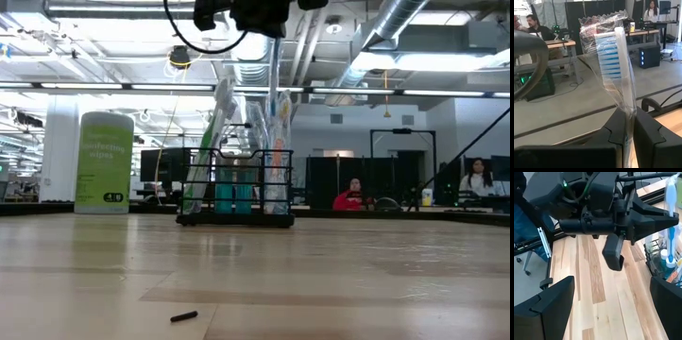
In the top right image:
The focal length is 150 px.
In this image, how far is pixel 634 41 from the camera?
11.897 ft

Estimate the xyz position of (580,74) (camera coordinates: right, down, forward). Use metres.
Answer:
(-0.396, -0.223, 3.609)

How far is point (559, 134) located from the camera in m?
1.79

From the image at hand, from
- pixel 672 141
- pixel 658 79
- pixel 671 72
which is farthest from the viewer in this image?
pixel 671 72

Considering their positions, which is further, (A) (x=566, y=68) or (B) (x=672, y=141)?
(A) (x=566, y=68)

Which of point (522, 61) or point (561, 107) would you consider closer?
point (561, 107)

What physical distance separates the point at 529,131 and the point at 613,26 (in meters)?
2.13

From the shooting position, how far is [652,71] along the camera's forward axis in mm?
3307

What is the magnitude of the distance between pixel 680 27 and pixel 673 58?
1583mm

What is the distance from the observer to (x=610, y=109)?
2123 mm

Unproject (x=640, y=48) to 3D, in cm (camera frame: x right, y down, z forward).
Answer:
(100.8, -83.0, 347.4)

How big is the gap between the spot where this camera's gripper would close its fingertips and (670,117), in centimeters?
49.0

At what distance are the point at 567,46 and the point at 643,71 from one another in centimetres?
172.0

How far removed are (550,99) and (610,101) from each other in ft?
3.35

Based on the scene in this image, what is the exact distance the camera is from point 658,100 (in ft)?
7.22

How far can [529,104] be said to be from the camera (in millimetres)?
2588

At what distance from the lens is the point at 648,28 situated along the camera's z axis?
11.405ft

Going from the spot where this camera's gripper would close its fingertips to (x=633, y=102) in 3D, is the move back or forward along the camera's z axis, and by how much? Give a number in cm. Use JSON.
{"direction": "back", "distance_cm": 2.7}

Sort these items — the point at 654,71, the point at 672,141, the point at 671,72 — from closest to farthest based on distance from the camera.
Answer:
the point at 672,141
the point at 671,72
the point at 654,71

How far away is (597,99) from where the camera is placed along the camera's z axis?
2.44 meters

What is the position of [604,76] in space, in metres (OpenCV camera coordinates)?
(0.004, -0.004, 0.079)

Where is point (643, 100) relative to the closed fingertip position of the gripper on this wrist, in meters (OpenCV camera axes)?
(0.165, 0.047, 0.491)

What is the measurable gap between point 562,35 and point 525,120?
68.30 inches

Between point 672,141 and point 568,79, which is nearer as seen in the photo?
point 672,141

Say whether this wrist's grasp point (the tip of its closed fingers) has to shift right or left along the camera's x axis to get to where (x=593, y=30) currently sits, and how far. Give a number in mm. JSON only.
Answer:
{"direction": "left", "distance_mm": 25}

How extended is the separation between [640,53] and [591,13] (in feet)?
5.58

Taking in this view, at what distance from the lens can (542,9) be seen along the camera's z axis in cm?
374.9
